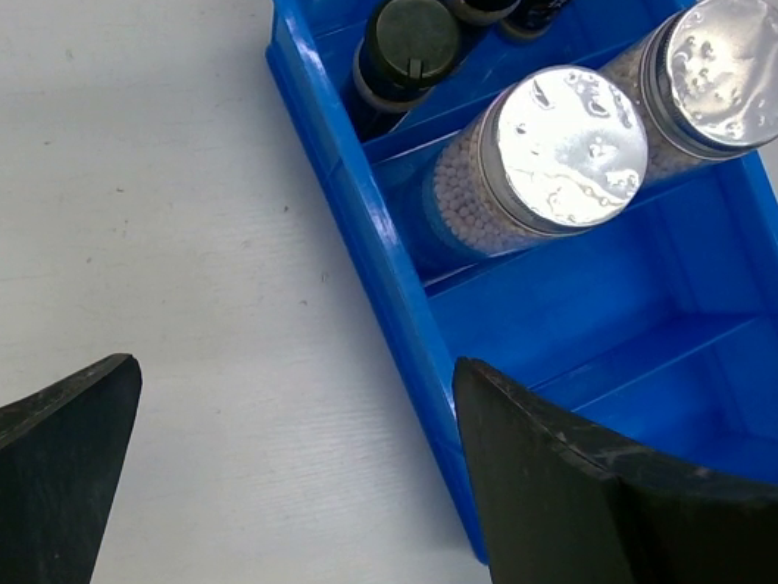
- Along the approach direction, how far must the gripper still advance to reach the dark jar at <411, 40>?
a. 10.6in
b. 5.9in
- b. 5.9in
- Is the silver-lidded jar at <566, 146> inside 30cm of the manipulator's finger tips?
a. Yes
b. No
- a. Yes
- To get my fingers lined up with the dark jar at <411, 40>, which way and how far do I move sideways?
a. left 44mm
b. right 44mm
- b. right 44mm
